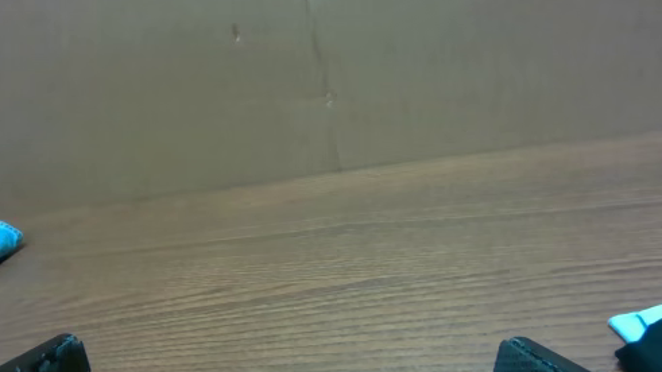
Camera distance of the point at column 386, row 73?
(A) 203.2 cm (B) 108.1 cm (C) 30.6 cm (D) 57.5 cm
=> (D) 57.5 cm
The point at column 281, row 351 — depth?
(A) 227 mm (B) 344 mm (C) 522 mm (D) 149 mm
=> (B) 344 mm
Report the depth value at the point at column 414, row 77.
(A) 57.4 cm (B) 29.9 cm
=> (A) 57.4 cm
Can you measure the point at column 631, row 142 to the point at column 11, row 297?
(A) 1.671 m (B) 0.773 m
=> (B) 0.773 m
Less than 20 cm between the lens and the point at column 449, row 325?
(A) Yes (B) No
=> (B) No
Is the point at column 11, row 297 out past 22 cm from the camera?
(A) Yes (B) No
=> (A) Yes
